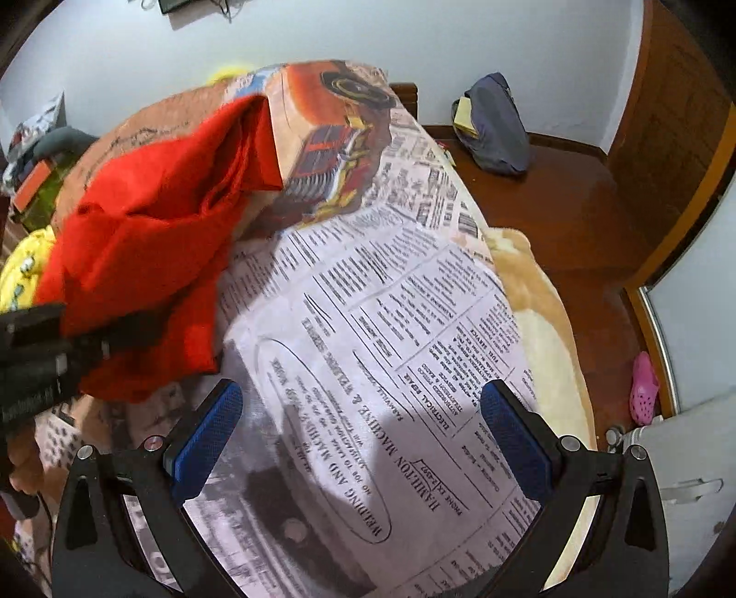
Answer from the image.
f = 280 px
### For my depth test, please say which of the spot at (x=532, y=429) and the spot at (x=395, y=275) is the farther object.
spot at (x=395, y=275)

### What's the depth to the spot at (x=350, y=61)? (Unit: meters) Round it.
0.45

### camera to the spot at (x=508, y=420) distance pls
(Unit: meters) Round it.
0.08

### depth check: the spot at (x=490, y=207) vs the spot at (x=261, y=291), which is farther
spot at (x=490, y=207)

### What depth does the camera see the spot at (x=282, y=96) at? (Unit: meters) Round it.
0.35

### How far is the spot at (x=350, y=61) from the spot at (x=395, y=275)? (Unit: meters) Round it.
0.58

